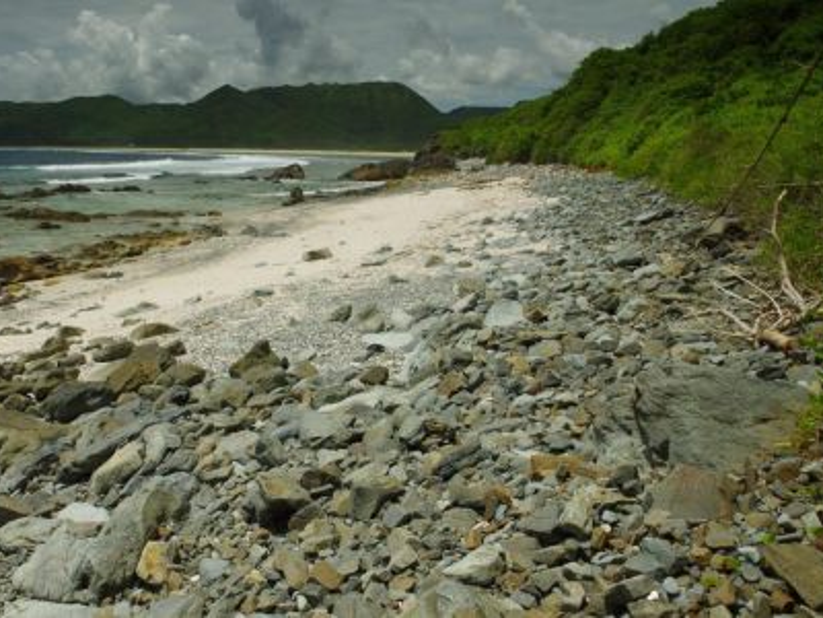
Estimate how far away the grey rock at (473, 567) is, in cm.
380.3
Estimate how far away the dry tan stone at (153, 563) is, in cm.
475.4
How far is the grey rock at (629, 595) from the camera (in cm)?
331.4
